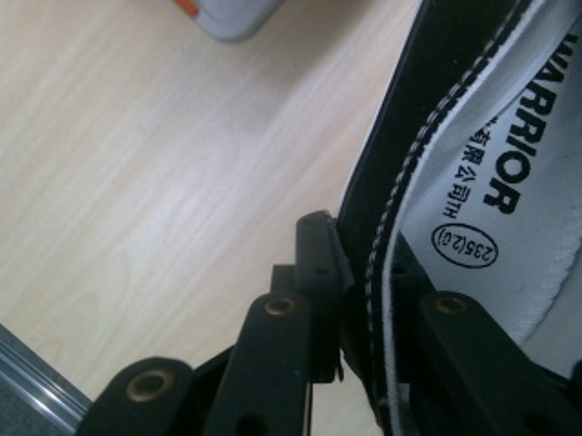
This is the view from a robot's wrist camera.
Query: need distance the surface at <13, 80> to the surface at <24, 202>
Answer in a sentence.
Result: It's about 8.8 cm.
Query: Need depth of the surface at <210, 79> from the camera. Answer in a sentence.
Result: It's roughly 27.6 cm from the lens.
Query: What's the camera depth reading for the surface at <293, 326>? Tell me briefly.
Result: 6.7 cm.
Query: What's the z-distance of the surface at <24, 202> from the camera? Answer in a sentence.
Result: Its depth is about 29.5 cm.
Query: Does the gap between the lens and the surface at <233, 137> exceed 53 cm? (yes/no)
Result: No.
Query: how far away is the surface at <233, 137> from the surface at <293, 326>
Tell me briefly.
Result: 22.9 cm or so.
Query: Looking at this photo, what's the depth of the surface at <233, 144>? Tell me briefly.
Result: Roughly 28.0 cm.
